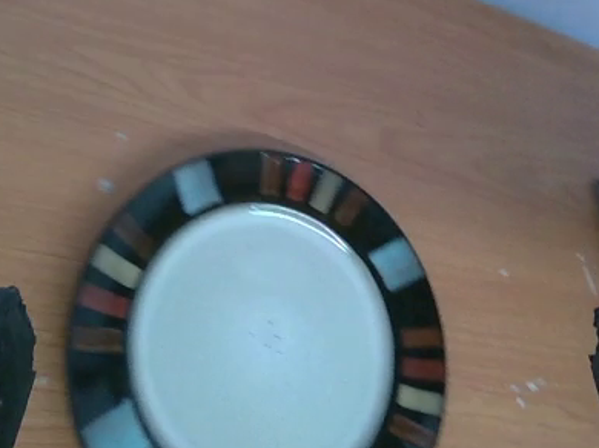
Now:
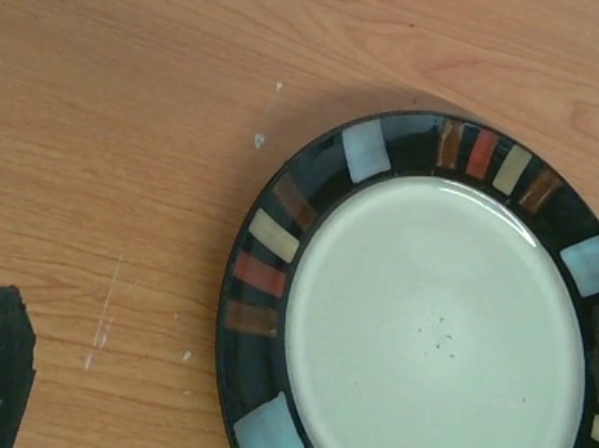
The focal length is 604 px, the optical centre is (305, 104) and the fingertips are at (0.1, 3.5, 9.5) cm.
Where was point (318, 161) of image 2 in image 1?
[154, 199]
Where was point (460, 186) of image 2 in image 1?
[282, 209]
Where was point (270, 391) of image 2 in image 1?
[116, 399]
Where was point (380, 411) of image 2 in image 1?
[217, 405]
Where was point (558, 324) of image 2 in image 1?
[370, 315]
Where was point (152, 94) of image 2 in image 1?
[2, 153]
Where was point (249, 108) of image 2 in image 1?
[95, 158]
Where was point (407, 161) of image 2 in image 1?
[235, 192]
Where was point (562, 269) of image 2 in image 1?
[372, 269]
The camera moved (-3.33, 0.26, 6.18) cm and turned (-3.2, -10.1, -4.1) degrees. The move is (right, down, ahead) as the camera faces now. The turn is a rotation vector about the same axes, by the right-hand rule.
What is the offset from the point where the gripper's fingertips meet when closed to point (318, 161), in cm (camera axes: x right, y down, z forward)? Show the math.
In image 1: (154, 199)
Lens distortion: small
Corrected for the turn = (154, 199) rotated by (3.2, 10.1, 4.1) degrees = (259, 156)
Parallax in x = 259 - 318 = -59 px
Pixels from centre = 259 - 305 = -46 px
Depth = (focal length * move right - pixels from centre * move ahead) / parallax = (604 * (-3.33) - (-46) * 6.18) / (-59) = (-2011.32 - (-284.28)) / (-59) = -1727.04 / (-59) = 29.3 cm
Right of the camera = (x - centre x) * depth / focal length = (318 - 305) * 29.3 / 604 = 0.6 cm
Down from the camera = (y - centre y) * depth / focal length = (161 - 104) * 29.3 / 604 = 2.8 cm
From the fingertips = (right, down, depth) - fingertips = (0.6, 2.8, 29.3) - (0.1, 3.5, 9.5) = (0.5, -0.7, 19.8) cm
Is that point where the fingertips would close? no
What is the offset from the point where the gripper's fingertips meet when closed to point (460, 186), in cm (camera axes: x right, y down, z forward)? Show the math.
In image 1: (282, 209)
Lens distortion: small
Corrected for the turn = (282, 209) rotated by (3.2, 10.1, 4.1) degrees = (382, 177)
Parallax in x = 382 - 460 = -78 px
Pixels from centre = 382 - 305 = 77 px
Depth = (focal length * move right - pixels from centre * move ahead) / parallax = (604 * (-3.33) - 77 * 6.18) / (-78) = (-2011.32 - 475.86) / (-78) = -2487.18 / (-78) = 31.9 cm
Right of the camera = (x - centre x) * depth / focal length = (460 - 305) * 31.9 / 604 = 8.2 cm
Down from the camera = (y - centre y) * depth / focal length = (186 - 104) * 31.9 / 604 = 4.3 cm
From the fingertips = (right, down, depth) - fingertips = (8.2, 4.3, 31.9) - (0.1, 3.5, 9.5) = (8.1, 0.8, 22.4) cm
Is that point where the fingertips would close? no
